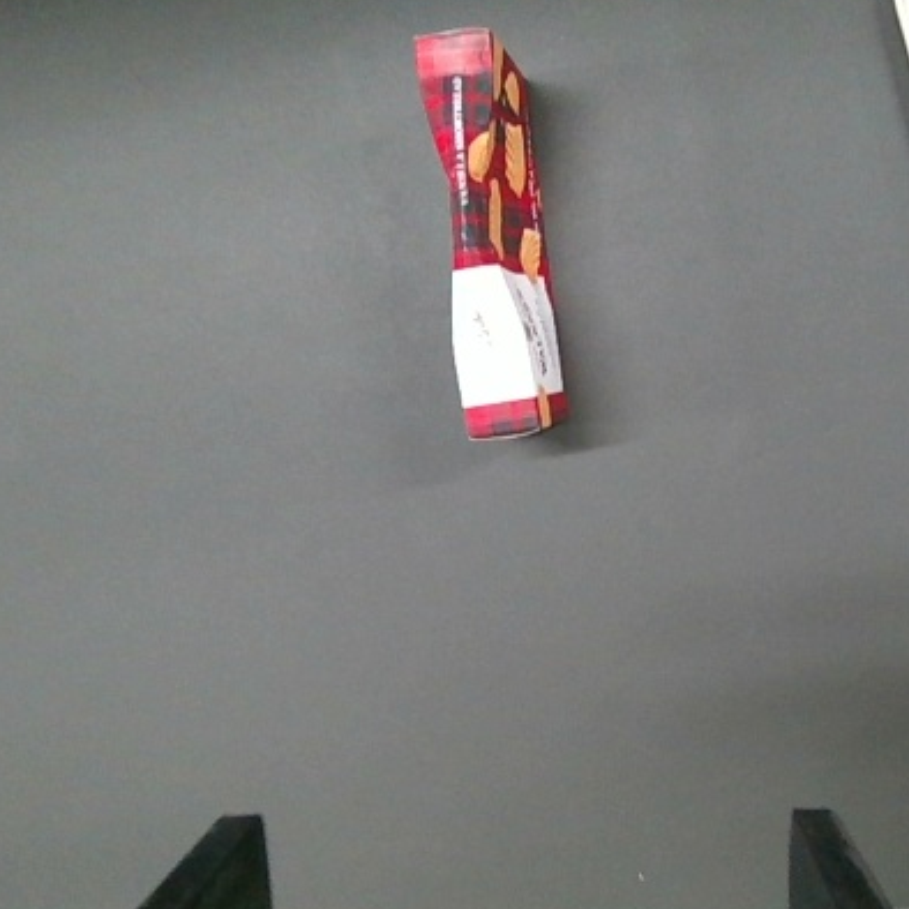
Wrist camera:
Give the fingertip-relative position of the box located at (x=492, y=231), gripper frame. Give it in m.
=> 0.038 m left; 0.159 m up; 0.358 m forward
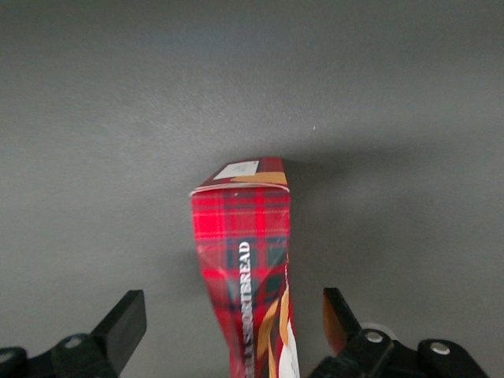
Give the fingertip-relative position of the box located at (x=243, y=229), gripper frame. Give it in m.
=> 0.008 m right; 0.042 m up; 0.027 m back
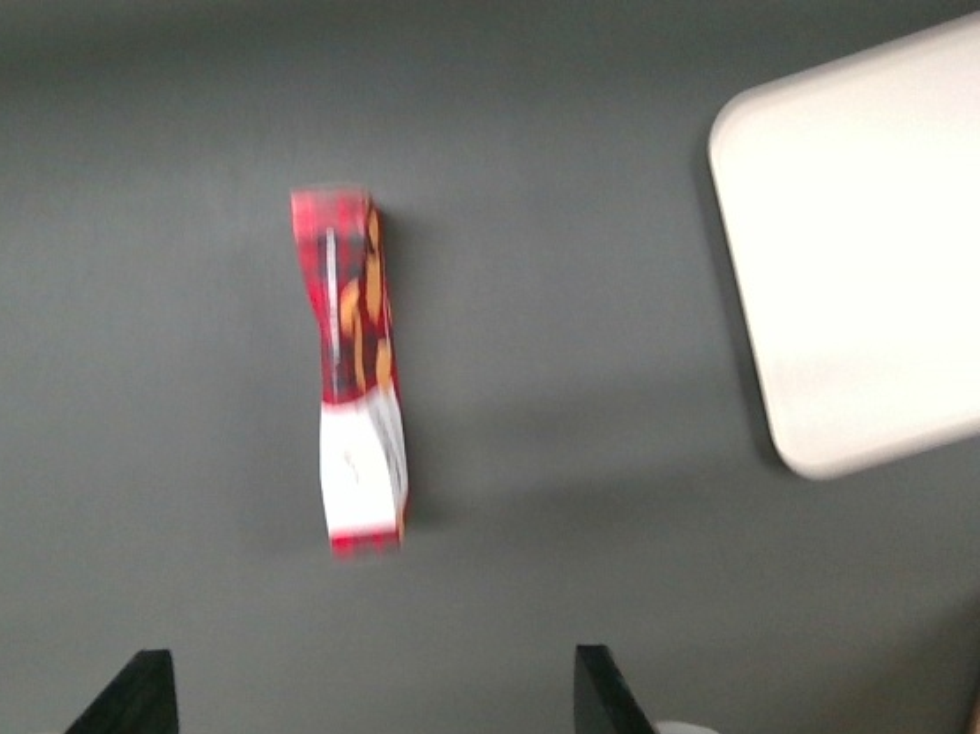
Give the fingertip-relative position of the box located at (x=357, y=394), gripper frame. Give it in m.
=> 0.023 m left; 0.035 m up; 0.244 m forward
